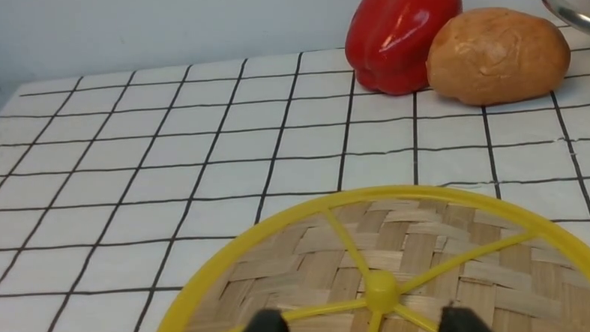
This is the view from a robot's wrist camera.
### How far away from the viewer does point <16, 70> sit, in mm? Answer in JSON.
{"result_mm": 583}

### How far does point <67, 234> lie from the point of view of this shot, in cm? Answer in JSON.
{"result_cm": 40.8}

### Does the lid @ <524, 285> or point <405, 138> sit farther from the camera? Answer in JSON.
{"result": "point <405, 138>"}

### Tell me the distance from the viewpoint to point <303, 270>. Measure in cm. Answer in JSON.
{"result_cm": 33.1}

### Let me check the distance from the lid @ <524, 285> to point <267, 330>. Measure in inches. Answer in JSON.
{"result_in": 8.8}

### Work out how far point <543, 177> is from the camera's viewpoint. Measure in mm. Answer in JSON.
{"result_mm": 375}

